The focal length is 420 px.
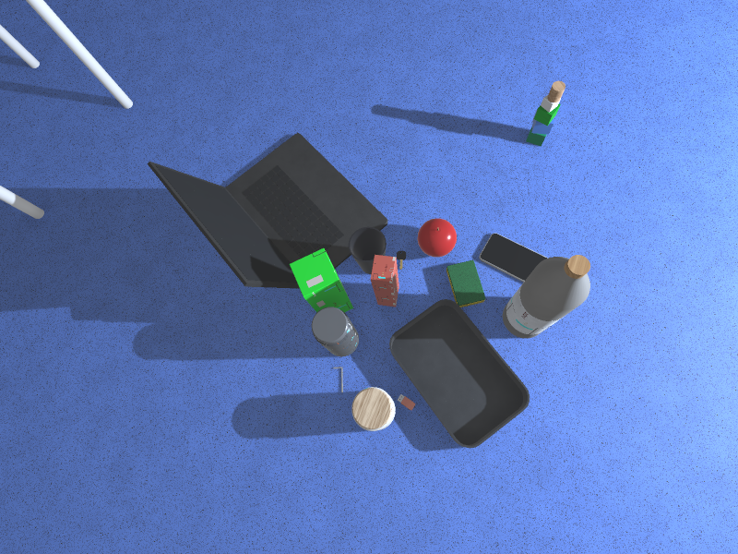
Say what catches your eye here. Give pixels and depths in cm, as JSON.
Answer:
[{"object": "cup", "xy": [367, 246], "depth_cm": 93.0}, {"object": "box", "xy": [385, 280], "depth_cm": 75.1}, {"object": "phone", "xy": [510, 257], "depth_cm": 91.5}, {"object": "jar", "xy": [335, 331], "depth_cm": 75.0}]

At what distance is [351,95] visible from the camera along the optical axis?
111.4cm

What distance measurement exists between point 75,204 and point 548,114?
1176 mm

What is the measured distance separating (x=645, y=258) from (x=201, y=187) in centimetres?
97.3

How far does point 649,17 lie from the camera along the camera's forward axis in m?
1.100

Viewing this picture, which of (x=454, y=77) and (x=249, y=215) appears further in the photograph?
(x=454, y=77)

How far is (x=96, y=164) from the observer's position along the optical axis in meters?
1.123

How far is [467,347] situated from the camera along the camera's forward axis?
86.6 cm

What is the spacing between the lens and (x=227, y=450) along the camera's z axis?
2.788 ft

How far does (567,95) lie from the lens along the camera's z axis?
1.046 meters

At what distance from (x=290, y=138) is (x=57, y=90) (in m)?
0.751

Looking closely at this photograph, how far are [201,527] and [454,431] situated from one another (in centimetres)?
52.1

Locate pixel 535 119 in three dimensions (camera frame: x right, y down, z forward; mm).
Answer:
(374, -354, 943)

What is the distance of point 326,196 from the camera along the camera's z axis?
1007 mm

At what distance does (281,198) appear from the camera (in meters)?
1.016

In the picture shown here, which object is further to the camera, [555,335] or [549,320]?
[555,335]

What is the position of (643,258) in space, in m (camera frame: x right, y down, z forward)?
(0.584, -0.040, 0.893)

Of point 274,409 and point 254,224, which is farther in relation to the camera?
point 254,224
